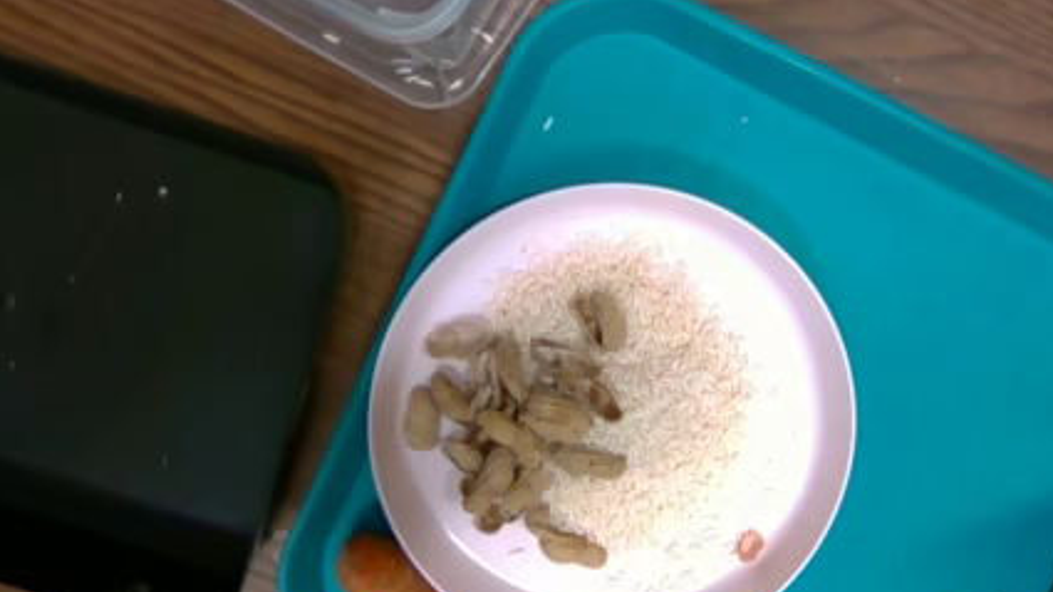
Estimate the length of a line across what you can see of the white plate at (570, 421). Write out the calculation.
Real size ≈ 18.7 cm
Opposite edges: (370, 421), (853, 421)
Size in the image = 853 − 370 = 483 px
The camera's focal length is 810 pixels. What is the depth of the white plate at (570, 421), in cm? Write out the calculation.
Distance = focal length × real size / size in the image = 810 × 18.7 / 483 = 31.4 cm
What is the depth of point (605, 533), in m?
0.326
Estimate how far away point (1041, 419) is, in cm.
32.7
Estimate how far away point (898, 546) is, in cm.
33.4
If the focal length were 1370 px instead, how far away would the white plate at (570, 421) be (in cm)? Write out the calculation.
Distance = focal length × real size / size in the image = 1370 × 18.7 / 483 = 53.0 cm
